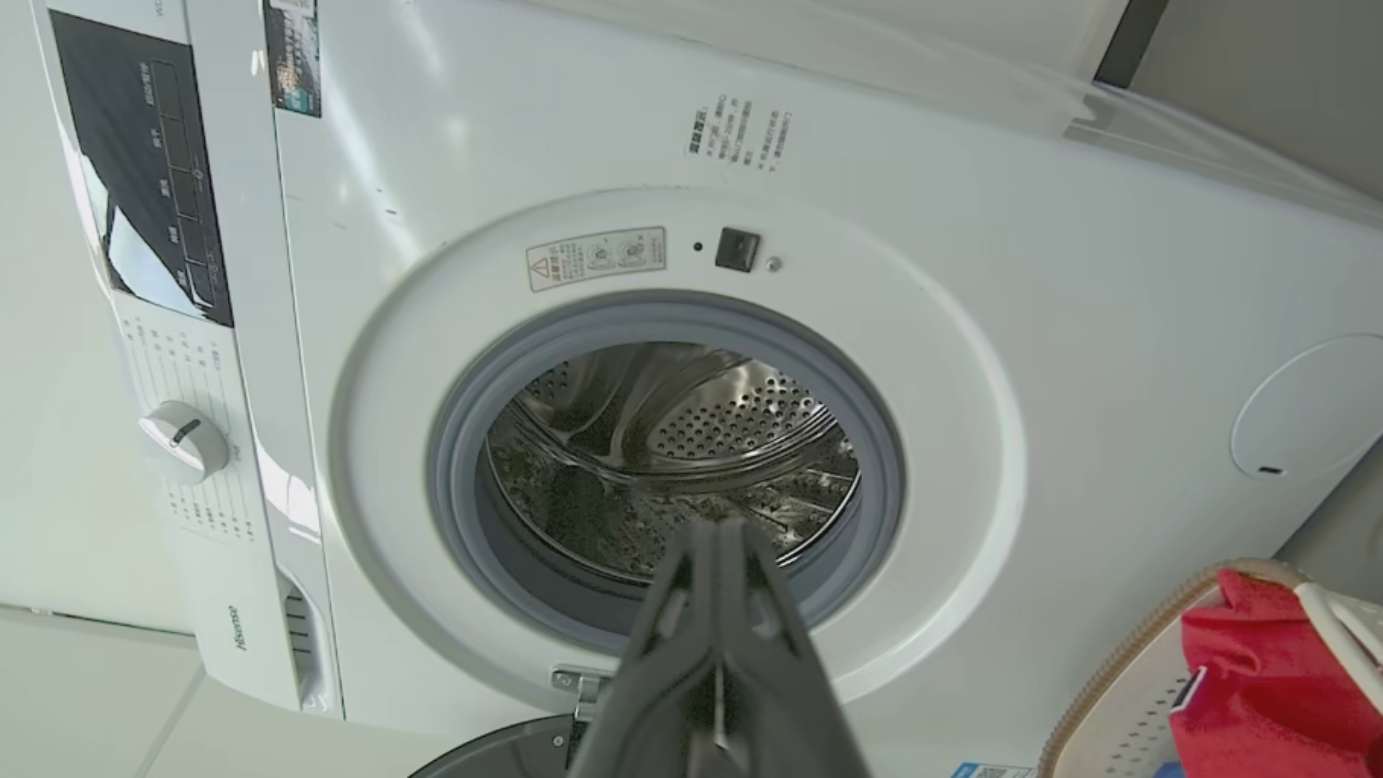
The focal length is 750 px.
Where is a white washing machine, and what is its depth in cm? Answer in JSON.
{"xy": [602, 249], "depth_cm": 42.5}
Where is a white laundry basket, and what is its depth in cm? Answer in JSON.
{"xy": [1096, 759], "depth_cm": 58.9}
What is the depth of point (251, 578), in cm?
58.4
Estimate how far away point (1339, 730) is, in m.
0.410
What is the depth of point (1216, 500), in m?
0.520
